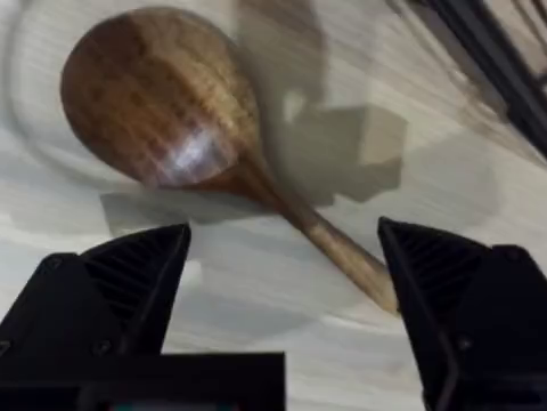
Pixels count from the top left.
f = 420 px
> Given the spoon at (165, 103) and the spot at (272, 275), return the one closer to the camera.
the spoon at (165, 103)
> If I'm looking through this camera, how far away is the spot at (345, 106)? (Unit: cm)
~18.9 centimetres
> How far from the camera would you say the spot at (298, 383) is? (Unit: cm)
~29.9 centimetres
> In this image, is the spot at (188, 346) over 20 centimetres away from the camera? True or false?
true
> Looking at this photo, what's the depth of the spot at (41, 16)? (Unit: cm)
~15.2 centimetres
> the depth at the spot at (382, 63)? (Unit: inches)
~7.1 inches
